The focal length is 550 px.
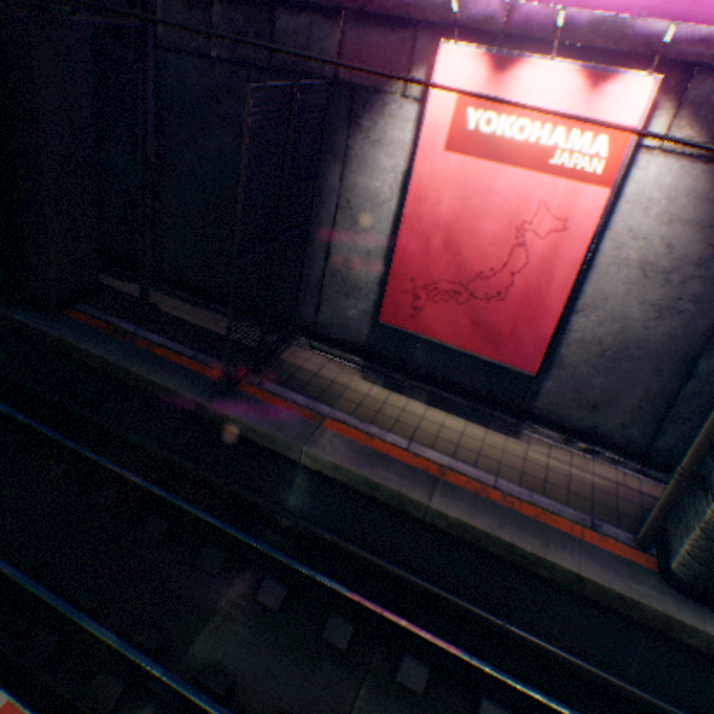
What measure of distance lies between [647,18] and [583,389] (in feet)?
17.7

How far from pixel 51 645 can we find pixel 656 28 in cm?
1035

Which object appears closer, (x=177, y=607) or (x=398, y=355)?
(x=177, y=607)

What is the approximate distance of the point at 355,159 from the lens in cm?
908

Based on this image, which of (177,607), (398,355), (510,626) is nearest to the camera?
(177,607)

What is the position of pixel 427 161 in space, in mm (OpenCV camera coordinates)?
(1020, -2890, 8035)

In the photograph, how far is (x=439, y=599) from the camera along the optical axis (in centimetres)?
831

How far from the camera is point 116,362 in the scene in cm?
936

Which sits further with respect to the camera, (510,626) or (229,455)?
(229,455)

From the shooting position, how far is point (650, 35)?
6.88 metres

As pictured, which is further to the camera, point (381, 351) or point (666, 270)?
point (381, 351)

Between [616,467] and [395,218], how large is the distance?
546cm

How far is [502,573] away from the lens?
811 cm

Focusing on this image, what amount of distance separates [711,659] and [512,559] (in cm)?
246

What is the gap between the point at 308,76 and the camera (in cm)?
870

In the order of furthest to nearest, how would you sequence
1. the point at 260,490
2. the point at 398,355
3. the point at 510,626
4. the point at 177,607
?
the point at 398,355
the point at 260,490
the point at 510,626
the point at 177,607

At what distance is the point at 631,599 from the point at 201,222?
928 centimetres

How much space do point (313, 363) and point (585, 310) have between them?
4707mm

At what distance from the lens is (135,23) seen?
7611 mm

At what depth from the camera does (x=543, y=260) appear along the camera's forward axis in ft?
26.6

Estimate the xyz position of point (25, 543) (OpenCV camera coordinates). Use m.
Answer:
(-4.63, 2.58, 7.55)

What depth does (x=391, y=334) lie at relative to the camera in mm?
10317

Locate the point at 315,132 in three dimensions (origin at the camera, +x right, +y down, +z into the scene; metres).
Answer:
(-0.72, -3.85, 9.12)
